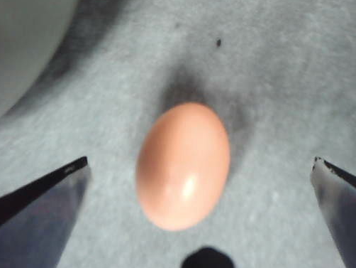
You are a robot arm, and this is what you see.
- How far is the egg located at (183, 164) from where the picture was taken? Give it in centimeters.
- 13.9 cm
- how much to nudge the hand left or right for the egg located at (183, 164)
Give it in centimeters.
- left 0.8 cm
